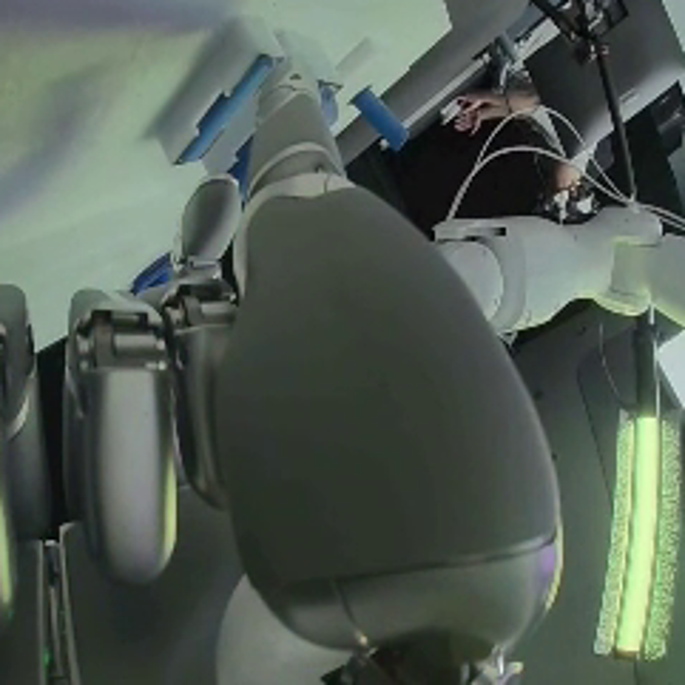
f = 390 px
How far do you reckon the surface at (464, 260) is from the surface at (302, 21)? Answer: 29.6 centimetres
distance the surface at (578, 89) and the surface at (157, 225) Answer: 148.6 centimetres
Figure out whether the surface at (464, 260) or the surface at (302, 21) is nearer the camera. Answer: the surface at (302, 21)
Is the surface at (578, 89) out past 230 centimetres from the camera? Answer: no
